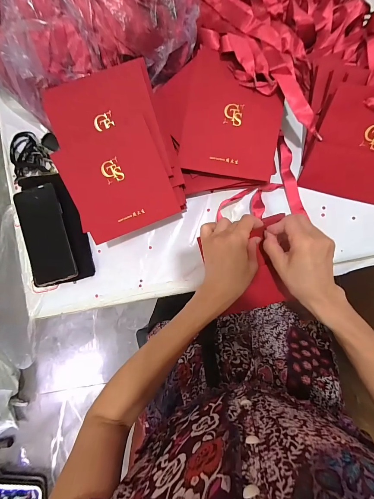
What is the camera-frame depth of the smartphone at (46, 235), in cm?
42.3
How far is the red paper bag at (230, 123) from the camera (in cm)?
36.7
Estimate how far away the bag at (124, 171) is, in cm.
34.9
